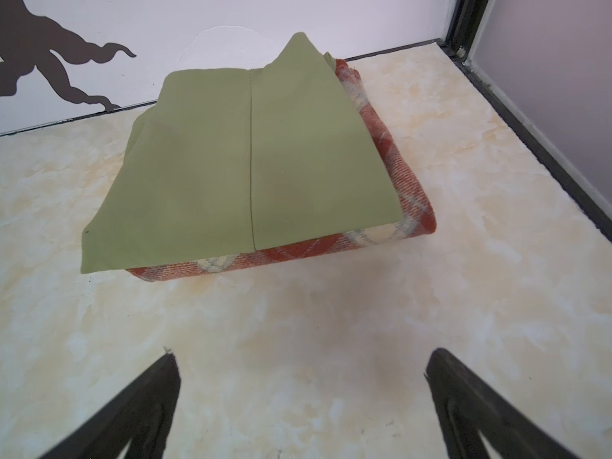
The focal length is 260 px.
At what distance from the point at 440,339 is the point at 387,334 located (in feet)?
0.117

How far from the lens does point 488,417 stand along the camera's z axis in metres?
0.069

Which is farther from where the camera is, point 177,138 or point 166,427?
point 177,138

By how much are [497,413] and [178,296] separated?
221 millimetres

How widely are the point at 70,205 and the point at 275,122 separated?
0.261 meters

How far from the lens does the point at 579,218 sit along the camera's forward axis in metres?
0.213

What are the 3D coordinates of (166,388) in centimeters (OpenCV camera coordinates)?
(-4.7, 5.0, 8.9)

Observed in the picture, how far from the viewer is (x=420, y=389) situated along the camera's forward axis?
17.2cm

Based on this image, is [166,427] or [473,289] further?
[473,289]

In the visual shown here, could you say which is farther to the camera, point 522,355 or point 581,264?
point 581,264

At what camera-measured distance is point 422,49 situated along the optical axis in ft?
1.174

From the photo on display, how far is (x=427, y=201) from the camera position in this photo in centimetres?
19.8

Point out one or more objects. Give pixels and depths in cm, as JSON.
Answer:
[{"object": "olive-green skirt", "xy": [249, 159], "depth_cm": 20.0}, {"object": "tabletop", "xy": [344, 310], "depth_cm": 20.1}, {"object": "plaid skirt", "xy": [404, 175], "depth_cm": 20.3}]

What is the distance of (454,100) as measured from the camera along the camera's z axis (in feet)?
0.980

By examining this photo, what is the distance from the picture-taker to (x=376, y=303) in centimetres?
20.0

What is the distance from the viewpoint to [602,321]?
0.583 feet

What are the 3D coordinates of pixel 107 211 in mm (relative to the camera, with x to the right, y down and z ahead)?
(-132, -11, 169)

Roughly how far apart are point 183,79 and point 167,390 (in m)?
0.252
